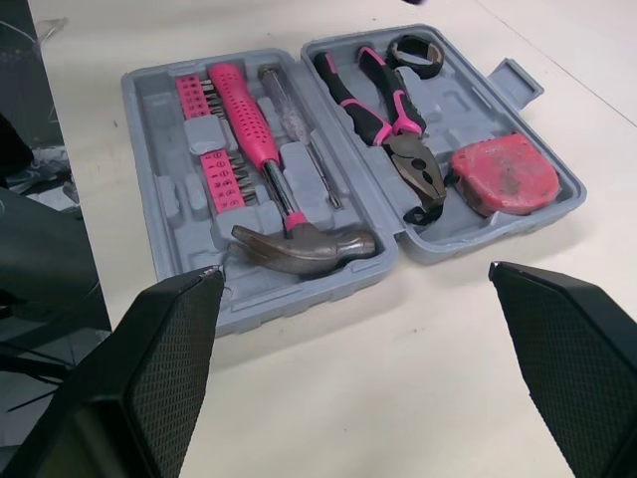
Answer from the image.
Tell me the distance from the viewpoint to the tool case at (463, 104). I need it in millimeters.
282 mm

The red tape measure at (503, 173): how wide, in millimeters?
61 mm

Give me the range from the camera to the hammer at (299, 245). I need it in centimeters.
19.8 cm

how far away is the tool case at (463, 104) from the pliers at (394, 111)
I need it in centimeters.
5.7 cm

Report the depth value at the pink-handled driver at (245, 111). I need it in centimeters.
25.0 cm

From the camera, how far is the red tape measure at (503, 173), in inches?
9.2 in

